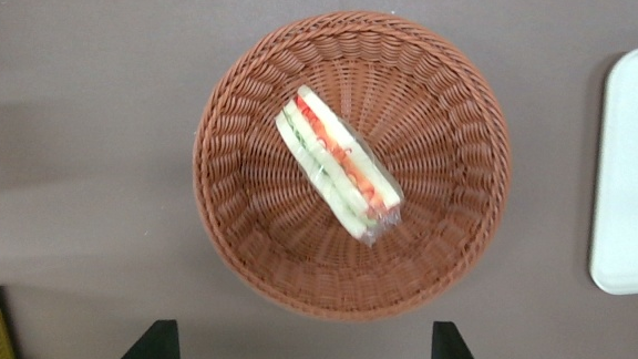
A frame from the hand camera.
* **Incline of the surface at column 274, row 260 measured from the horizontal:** 59 deg
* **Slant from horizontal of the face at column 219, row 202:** 64 deg
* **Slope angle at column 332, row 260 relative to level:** 0 deg
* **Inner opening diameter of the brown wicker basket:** 27 cm
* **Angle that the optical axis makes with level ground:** 76 deg
